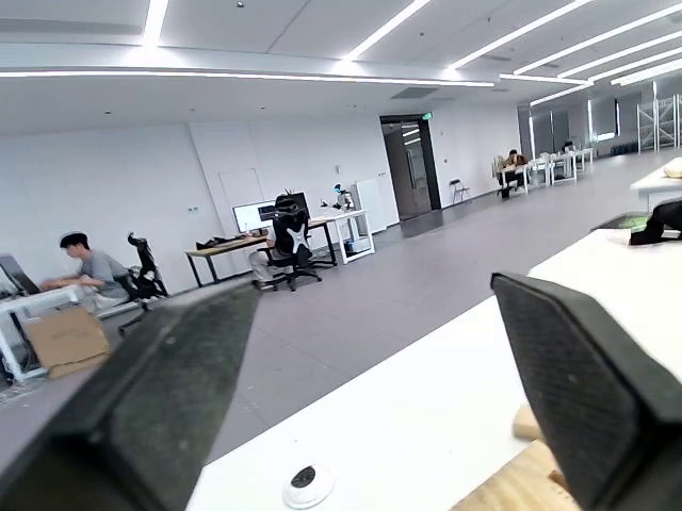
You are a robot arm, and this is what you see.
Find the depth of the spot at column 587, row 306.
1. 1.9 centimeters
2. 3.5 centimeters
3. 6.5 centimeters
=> 3
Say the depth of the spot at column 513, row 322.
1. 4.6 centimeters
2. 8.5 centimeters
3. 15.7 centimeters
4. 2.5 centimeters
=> 2
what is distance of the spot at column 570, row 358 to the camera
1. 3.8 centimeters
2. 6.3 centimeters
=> 2
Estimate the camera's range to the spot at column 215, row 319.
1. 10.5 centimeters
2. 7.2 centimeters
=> 2
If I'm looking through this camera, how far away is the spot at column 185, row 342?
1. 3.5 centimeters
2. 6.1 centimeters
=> 2
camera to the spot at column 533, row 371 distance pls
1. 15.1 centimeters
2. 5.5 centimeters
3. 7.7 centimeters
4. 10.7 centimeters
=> 3
